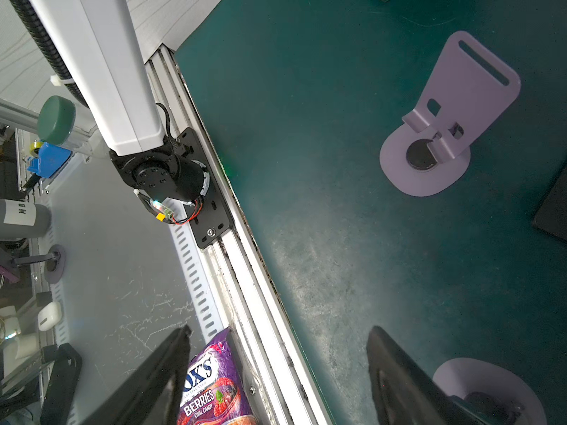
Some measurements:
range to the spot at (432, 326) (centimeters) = 24.9
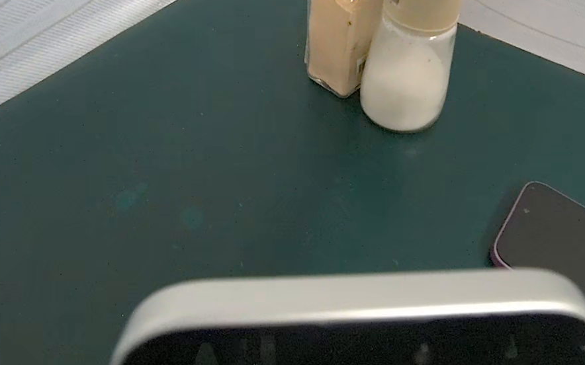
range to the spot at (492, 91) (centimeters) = 34.8
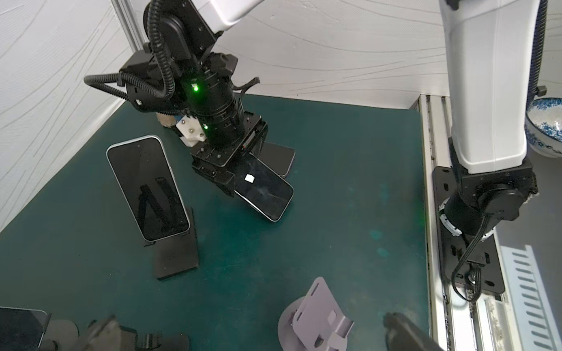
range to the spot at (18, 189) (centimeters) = 48.9
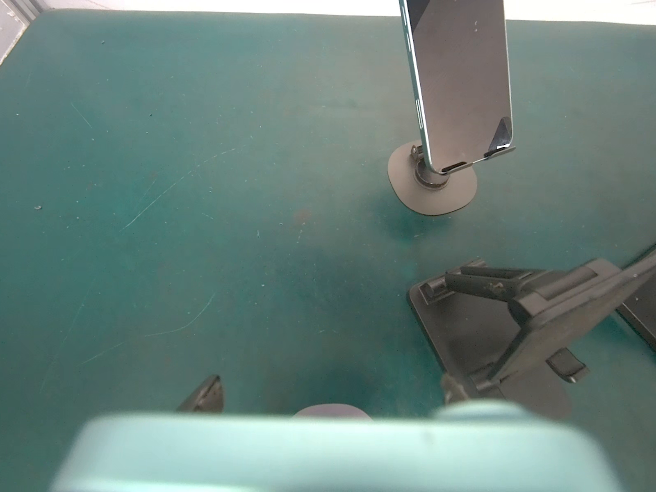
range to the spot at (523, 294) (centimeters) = 12.3
